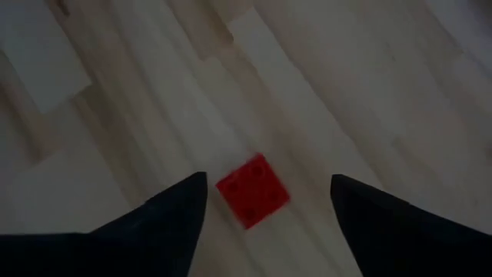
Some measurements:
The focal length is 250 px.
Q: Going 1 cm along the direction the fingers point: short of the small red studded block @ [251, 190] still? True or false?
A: true
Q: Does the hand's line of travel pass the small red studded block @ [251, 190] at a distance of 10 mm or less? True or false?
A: false
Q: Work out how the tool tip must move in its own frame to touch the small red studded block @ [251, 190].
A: 0.8 cm left, then 2.2 cm down, then 2.8 cm forward
